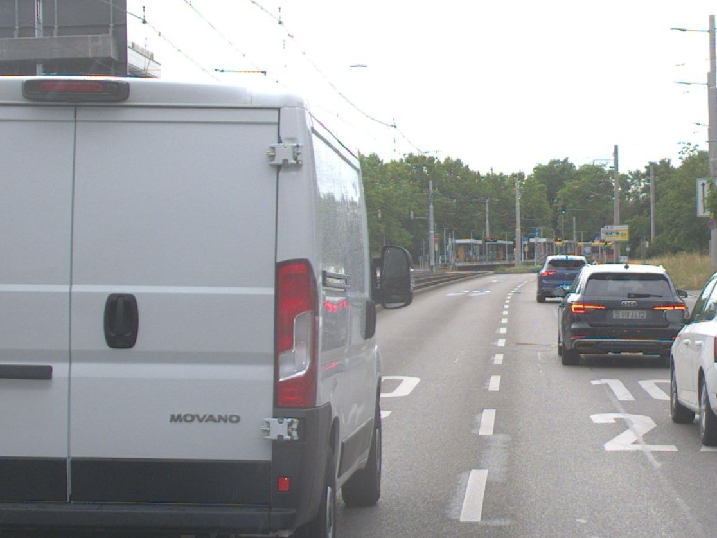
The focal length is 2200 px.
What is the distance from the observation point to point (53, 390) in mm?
8359

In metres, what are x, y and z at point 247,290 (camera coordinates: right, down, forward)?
(-0.42, 0.08, 8.31)

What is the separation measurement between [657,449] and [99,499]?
9293 mm

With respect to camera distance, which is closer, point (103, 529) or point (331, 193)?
point (103, 529)

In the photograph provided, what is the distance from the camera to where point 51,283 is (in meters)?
8.32

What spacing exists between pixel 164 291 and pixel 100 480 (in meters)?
0.75

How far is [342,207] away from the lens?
975cm

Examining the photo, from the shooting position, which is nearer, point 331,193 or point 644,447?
point 331,193

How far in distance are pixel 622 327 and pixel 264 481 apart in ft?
70.2

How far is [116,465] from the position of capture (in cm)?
835

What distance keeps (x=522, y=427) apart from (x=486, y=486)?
4.75 meters

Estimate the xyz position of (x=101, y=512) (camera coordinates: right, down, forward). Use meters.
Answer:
(-0.97, 0.91, 8.36)

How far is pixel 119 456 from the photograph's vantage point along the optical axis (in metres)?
8.32

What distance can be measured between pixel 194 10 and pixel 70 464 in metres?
1.76

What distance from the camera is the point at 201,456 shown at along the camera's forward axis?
8.32 m

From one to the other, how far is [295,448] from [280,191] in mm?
954

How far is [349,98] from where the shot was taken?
8259mm

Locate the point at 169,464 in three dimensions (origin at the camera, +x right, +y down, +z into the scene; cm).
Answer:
(-71, 73, 831)

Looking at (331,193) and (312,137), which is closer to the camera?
(312,137)

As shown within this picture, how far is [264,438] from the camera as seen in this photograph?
27.0 feet

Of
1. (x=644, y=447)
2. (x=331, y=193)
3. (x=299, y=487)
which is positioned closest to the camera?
(x=299, y=487)

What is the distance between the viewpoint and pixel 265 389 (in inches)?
326

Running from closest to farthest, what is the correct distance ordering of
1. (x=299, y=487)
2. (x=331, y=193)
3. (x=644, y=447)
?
(x=299, y=487) → (x=331, y=193) → (x=644, y=447)
